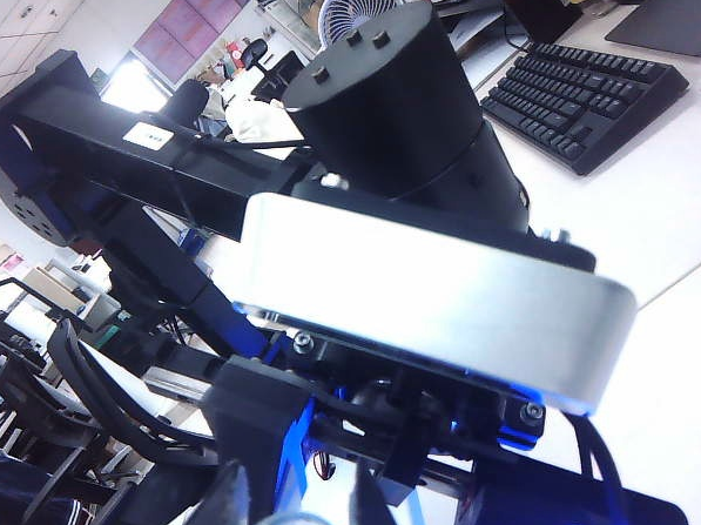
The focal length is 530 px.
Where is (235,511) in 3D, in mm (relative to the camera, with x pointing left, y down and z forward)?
(18, 39, 84)

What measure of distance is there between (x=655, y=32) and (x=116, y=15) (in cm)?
555.0

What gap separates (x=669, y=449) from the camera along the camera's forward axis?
0.33 m

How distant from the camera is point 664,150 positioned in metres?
0.52

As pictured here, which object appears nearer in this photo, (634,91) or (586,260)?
(586,260)

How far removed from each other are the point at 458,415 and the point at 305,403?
44 mm

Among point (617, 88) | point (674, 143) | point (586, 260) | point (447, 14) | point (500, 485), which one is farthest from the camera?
point (447, 14)

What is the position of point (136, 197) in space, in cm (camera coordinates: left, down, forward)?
(13.0, -3.9, 32.8)

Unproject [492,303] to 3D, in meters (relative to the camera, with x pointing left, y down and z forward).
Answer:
(-0.022, 0.006, 0.083)

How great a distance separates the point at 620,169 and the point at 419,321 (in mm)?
545

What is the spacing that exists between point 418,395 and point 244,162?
18.4 cm

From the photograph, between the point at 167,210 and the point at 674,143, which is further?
the point at 674,143

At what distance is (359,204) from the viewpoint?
0.318 ft

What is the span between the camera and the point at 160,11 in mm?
5114

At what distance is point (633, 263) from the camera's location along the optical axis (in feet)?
1.48

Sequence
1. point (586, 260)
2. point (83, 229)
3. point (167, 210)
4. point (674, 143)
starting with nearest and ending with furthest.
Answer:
point (586, 260), point (167, 210), point (83, 229), point (674, 143)

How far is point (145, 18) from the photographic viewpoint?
515.0 cm

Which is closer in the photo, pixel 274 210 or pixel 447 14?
pixel 274 210

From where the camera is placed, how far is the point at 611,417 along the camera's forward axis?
1.214 feet

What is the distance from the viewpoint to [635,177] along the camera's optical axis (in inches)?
20.62

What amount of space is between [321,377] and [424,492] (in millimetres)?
333

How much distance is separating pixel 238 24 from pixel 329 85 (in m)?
5.37

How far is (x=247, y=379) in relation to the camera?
151 mm
